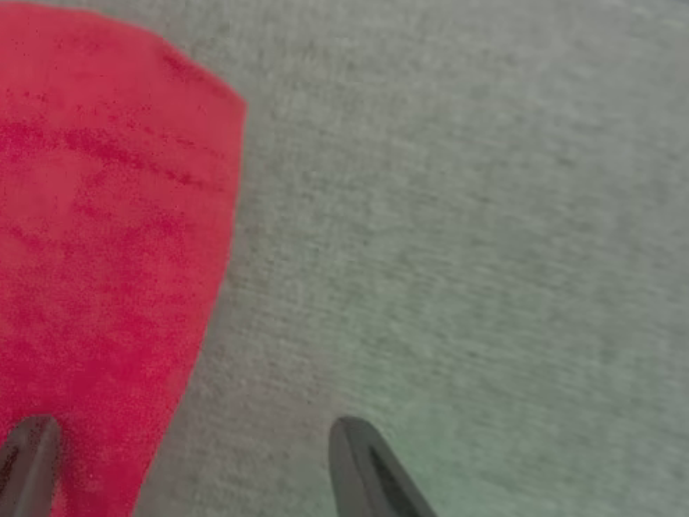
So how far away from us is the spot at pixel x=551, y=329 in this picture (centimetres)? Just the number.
13.0

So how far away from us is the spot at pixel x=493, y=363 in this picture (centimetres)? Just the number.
12.6

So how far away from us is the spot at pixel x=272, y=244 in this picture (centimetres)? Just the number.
11.7

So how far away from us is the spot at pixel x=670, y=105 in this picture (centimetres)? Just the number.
14.0

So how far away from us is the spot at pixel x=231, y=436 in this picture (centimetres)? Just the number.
11.1

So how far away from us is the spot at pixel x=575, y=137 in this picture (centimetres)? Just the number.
13.5

